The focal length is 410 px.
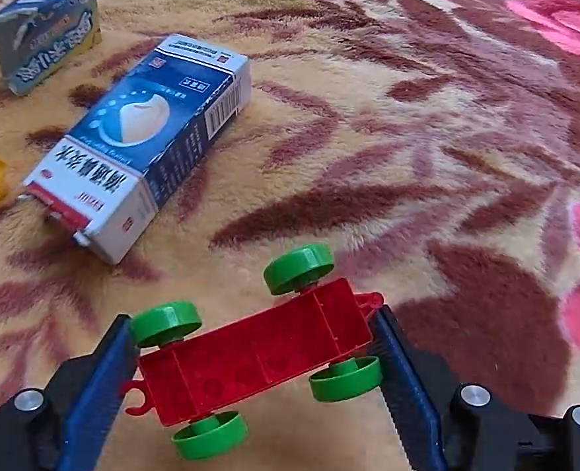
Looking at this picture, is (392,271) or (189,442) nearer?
(189,442)

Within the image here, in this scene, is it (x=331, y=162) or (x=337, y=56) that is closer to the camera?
(x=331, y=162)

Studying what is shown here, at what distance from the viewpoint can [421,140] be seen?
0.681 ft

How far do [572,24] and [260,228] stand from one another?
41.1cm

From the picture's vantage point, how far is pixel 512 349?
0.150 m

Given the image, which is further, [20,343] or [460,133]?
[460,133]

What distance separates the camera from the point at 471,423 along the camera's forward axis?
0.070m

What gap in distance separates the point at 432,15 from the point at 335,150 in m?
0.196

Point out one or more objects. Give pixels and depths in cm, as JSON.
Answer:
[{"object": "red toy car", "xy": [257, 363], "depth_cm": 10.1}, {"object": "smaller grey-blue box", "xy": [49, 33], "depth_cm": 20.6}]

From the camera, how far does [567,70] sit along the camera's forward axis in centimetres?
26.6

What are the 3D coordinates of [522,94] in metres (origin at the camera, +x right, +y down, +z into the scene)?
(0.167, -0.096, 0.242)

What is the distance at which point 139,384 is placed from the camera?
9.9 cm

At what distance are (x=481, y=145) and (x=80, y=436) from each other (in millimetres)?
227

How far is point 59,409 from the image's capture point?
0.226 feet

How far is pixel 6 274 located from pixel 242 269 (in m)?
0.113

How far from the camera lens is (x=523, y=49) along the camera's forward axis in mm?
276

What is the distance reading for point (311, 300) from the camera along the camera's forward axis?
0.351 feet

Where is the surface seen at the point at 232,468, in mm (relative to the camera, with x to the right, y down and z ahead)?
(-18, 81, 124)
